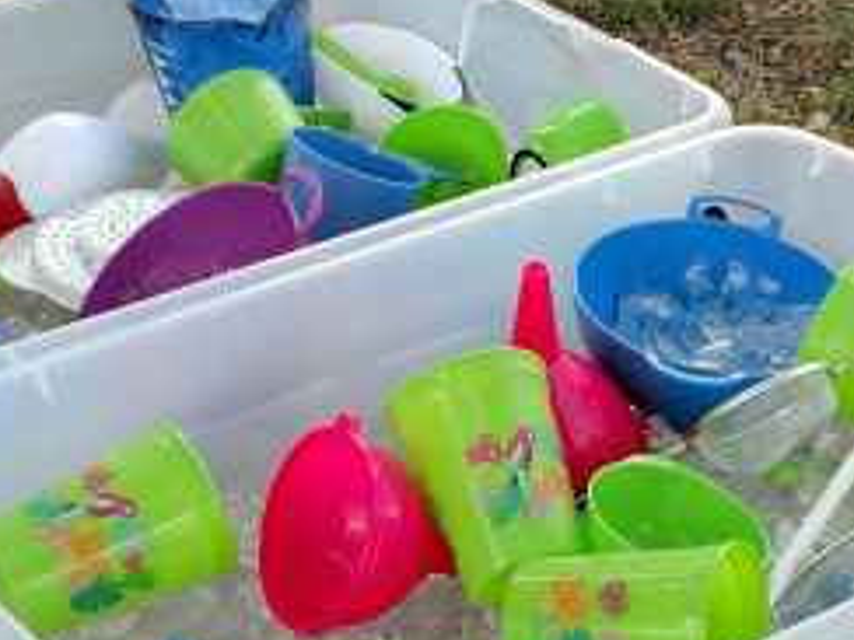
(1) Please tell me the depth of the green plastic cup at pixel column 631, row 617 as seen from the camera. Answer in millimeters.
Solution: Around 1585 millimeters.
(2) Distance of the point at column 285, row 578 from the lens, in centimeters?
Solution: Around 170.2 centimeters.
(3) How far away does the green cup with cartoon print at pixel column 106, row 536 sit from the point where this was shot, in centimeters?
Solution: Around 168.1 centimeters.
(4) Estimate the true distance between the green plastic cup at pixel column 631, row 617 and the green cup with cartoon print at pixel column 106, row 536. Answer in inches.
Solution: Around 10.7 inches.
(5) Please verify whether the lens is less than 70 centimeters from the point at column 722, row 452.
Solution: No.
